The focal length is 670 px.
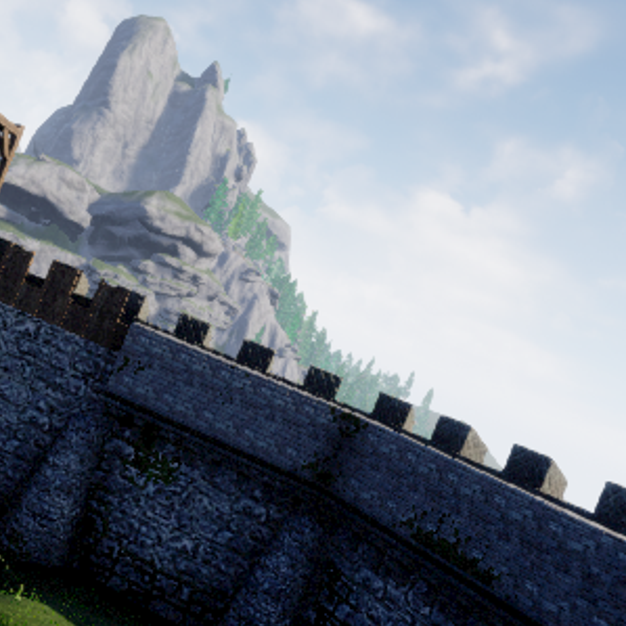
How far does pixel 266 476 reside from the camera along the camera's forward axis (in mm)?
22519

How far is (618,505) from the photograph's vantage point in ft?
66.2

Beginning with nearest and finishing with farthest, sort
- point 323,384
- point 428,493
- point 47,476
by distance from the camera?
point 428,493 < point 47,476 < point 323,384

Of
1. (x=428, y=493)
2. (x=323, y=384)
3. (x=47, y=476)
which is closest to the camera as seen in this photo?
(x=428, y=493)

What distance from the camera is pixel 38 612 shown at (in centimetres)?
1464

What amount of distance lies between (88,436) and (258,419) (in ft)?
19.7

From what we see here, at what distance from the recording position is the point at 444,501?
18.9 metres

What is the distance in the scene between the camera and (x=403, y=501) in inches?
777

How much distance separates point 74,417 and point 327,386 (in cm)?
980

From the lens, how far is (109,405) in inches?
903

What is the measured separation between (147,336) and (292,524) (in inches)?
313

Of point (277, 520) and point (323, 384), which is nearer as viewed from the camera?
point (277, 520)

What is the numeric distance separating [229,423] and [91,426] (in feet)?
16.3

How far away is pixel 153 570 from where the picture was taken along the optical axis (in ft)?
73.3

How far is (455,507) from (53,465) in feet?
42.9

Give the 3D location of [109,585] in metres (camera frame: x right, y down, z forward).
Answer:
(-7.15, 9.57, 22.34)

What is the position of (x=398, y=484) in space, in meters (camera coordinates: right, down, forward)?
(2.36, 5.07, 20.02)

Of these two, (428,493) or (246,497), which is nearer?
(428,493)

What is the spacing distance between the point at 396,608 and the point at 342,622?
2.04m

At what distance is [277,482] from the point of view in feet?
73.8

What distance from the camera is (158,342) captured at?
74.2 feet

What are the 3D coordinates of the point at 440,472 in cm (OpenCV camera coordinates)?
(339, 448, 1925)
